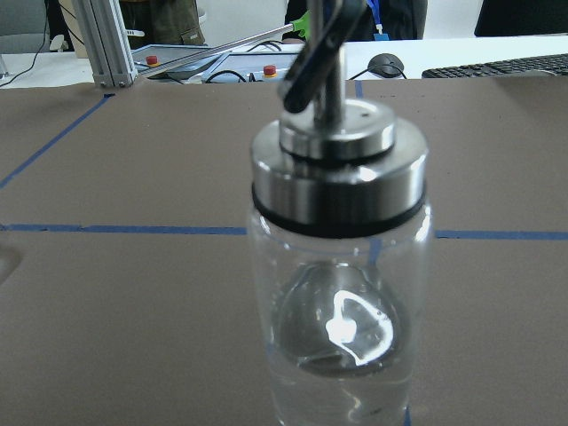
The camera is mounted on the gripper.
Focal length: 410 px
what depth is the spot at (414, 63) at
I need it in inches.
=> ~41.1 in.
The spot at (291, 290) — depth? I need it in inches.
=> ~5.2 in.
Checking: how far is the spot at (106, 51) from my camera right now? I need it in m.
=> ~0.646 m.
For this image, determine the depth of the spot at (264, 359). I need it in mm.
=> ~250 mm.
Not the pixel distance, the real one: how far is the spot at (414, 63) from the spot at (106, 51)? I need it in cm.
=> ~74.1 cm.
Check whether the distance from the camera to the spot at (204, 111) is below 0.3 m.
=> Nope.
